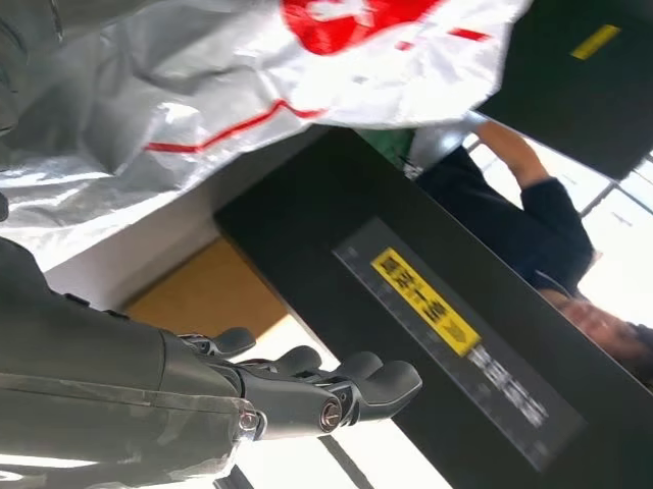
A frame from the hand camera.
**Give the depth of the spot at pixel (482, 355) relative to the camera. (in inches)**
12.5 in.

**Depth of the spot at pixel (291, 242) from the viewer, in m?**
0.353 m.

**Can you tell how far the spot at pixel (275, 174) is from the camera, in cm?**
37.6 cm.

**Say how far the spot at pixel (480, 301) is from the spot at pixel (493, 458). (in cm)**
10.8 cm.

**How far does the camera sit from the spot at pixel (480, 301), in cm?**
33.3 cm.

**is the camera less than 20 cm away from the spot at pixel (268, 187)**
No.

